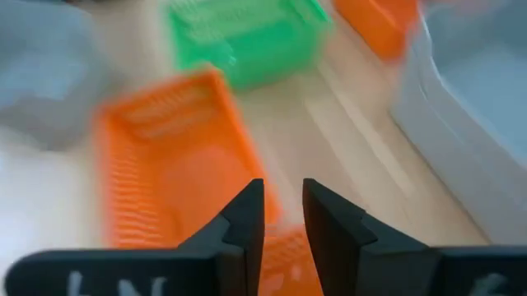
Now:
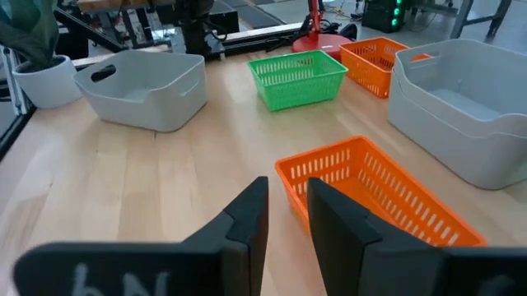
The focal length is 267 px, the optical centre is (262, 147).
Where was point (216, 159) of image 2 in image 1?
hidden
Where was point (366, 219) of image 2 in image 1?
on the gripper
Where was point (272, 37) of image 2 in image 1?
out of view
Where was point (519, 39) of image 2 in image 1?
out of view
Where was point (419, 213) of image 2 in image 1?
out of view
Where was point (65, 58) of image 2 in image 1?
out of view
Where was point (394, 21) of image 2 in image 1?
out of view
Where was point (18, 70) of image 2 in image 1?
out of view
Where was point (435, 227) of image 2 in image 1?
out of view
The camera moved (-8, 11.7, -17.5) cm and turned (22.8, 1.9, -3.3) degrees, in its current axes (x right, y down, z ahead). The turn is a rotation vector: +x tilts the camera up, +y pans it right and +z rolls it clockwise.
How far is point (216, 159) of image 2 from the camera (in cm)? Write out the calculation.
Same point in image 1: hidden, so can't triangulate
Estimated depth ≈ 37.6 cm
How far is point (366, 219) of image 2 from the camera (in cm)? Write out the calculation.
Same point in image 1: it moves with the camera, so can't triangulate
Estimated depth ≈ 6.9 cm
